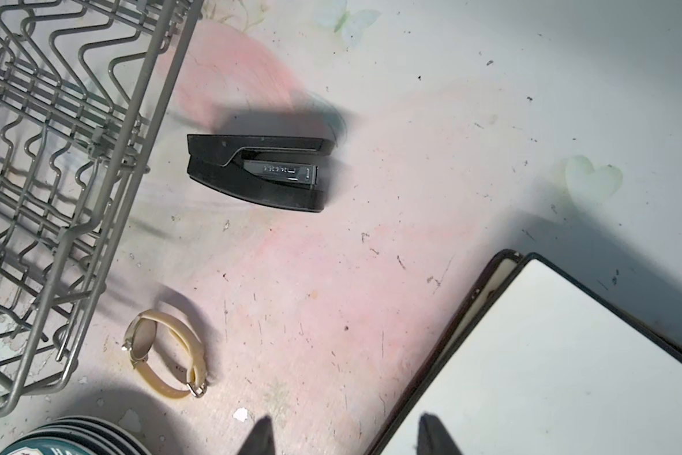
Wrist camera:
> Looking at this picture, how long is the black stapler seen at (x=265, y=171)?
4 inches
